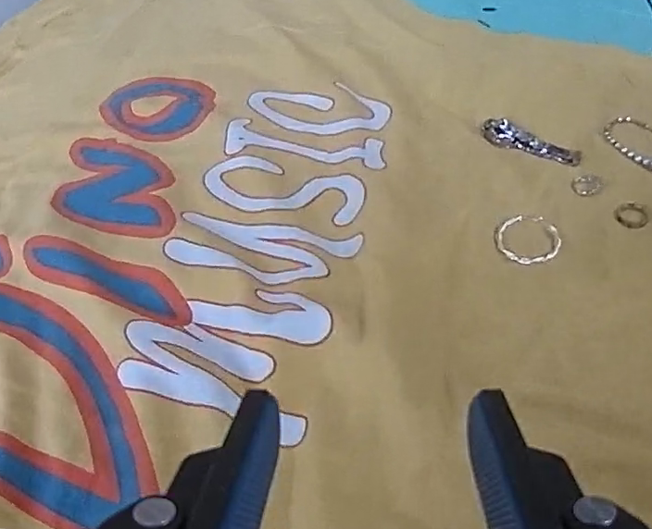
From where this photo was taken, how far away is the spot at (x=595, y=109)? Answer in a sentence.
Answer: In camera coordinates, the spot at (x=595, y=109) has a depth of 391 mm.
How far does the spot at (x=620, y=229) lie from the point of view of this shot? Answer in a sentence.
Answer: Looking through the camera, the spot at (x=620, y=229) is about 319 mm away.
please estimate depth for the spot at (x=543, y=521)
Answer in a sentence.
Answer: Along the camera's viewing axis, the spot at (x=543, y=521) is 74 mm out.
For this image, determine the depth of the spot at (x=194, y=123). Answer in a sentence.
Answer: The z-distance from the camera to the spot at (x=194, y=123) is 420 mm.
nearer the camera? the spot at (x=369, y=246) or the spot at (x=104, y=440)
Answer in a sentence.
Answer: Of the spot at (x=369, y=246) and the spot at (x=104, y=440), nearest the camera position is the spot at (x=104, y=440).
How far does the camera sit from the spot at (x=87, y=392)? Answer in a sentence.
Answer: Along the camera's viewing axis, the spot at (x=87, y=392) is 274 mm out.
